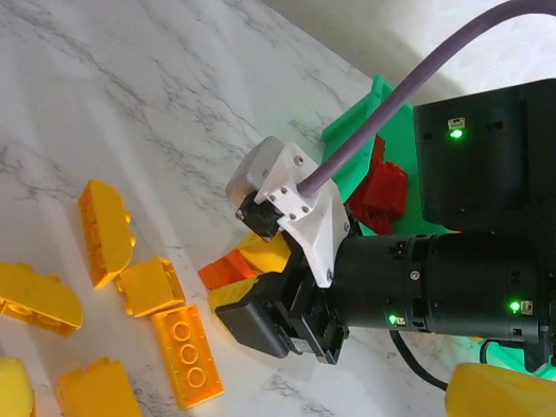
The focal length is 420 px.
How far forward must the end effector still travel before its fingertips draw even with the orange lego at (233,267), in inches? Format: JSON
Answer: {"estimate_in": 8.0}
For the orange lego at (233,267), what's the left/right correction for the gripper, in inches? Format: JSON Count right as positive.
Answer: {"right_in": -0.2}
